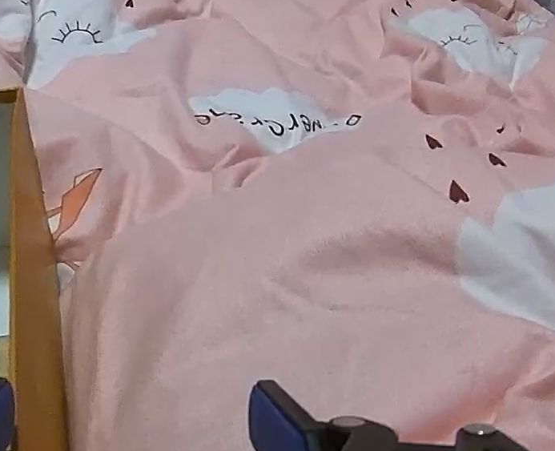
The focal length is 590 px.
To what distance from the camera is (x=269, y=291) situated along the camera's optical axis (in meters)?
0.254

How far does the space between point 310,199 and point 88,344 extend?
5.02 inches

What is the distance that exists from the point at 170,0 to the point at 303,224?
1.670ft

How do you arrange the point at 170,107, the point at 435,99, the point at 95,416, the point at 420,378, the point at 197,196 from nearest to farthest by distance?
1. the point at 420,378
2. the point at 95,416
3. the point at 197,196
4. the point at 170,107
5. the point at 435,99

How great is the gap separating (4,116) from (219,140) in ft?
0.642

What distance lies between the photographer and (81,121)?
0.438 m

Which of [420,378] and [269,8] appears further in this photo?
[269,8]

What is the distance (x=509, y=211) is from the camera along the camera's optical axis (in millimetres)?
284

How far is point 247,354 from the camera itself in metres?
0.232

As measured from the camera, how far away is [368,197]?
0.948 ft

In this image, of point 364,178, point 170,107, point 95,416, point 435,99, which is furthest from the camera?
point 435,99

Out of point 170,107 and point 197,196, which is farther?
point 170,107

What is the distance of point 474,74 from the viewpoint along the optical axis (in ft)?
2.034

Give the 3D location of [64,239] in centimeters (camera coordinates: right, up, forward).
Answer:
(-13.5, -0.8, 36.6)

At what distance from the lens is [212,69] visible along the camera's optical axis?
22.39 inches

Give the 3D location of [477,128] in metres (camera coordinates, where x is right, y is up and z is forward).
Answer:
(0.146, 0.068, 0.412)

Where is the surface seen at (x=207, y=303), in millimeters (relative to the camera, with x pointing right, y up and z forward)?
(-30, -33, 257)

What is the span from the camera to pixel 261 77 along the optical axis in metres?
0.573

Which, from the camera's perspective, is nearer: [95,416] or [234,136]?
[95,416]

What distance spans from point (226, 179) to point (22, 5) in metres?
0.314

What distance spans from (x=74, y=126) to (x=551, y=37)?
67.4 centimetres

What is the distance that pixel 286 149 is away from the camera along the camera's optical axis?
47.7 centimetres

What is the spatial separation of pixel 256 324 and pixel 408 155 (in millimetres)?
139
